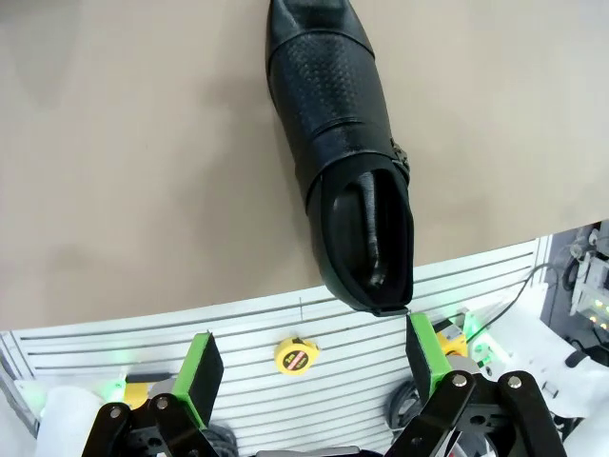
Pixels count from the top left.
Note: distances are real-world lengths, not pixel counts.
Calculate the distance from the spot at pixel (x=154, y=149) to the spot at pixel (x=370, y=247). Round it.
18 cm
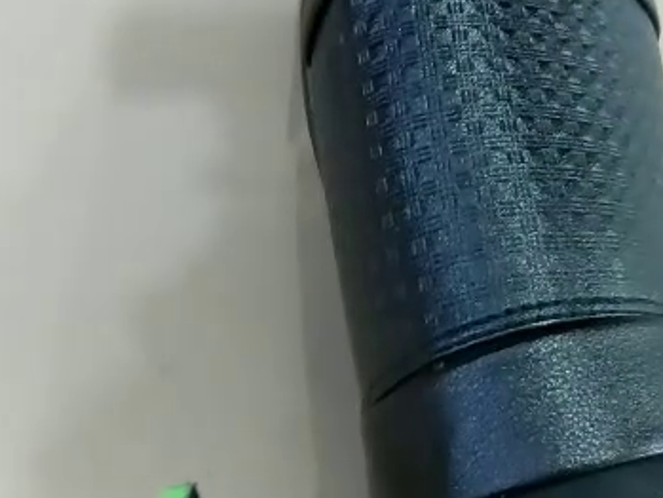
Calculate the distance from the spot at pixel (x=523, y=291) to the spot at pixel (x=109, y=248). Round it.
10 cm
